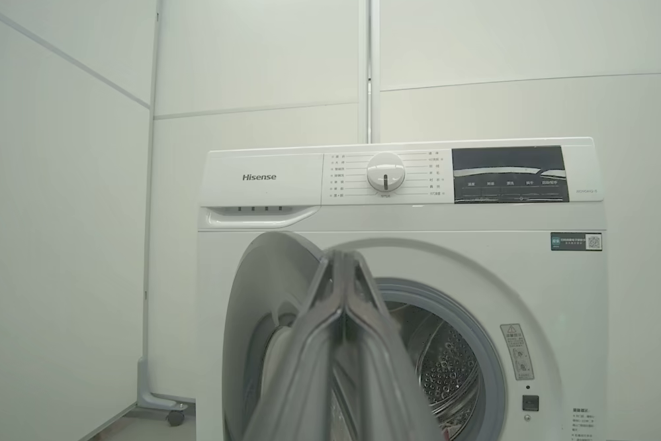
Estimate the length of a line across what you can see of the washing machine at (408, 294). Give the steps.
Physical span ≈ 56.8 cm
Endpoints: (197, 294), (607, 294)
Apparent span = 607 - 197 = 410 px
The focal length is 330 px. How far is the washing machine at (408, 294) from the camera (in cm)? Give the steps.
Distance from the camera = focal length × physical span / apparent span = 330 × 56.8 / 410 = 45.7 cm
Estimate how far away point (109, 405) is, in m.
1.048
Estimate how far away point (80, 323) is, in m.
0.934
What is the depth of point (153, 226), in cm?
114.8
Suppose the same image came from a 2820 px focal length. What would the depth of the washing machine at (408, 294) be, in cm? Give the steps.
Distance from the camera = focal length × physical span / apparent span = 2820 × 56.8 / 410 = 390.7 cm
